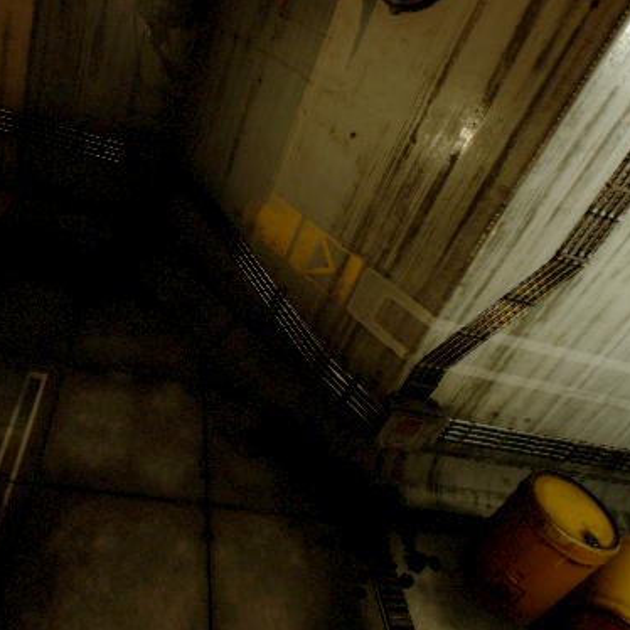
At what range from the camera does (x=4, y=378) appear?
499 centimetres

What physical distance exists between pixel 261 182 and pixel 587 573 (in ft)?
15.3

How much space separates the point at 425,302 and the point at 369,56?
2.26m

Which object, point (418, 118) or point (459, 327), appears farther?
point (459, 327)

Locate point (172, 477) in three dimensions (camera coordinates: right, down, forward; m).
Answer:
(-1.34, 1.48, 4.95)

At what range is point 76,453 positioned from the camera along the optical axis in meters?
4.70

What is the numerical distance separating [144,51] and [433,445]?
221 inches

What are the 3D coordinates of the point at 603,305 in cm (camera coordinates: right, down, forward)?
(254, -11, 520)

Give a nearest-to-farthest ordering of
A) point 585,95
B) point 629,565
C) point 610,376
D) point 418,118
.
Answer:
point 585,95 < point 418,118 < point 629,565 < point 610,376

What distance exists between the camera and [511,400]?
5.78m

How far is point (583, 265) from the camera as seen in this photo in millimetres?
4814

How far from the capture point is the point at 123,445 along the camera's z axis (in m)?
4.99

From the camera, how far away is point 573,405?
6005mm

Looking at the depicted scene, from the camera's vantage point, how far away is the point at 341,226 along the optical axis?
211 inches

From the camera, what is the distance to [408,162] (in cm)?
479

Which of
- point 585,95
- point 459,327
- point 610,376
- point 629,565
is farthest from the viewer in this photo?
point 610,376

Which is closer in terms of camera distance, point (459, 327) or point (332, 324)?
point (459, 327)

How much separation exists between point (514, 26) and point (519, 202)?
1.29 meters

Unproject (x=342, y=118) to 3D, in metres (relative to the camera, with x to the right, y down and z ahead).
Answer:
(0.24, -1.89, 5.11)

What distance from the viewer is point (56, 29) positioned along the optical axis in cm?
577

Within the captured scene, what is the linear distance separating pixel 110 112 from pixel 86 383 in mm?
3478

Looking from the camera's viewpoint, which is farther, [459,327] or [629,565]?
[629,565]

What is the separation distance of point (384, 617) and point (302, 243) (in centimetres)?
349
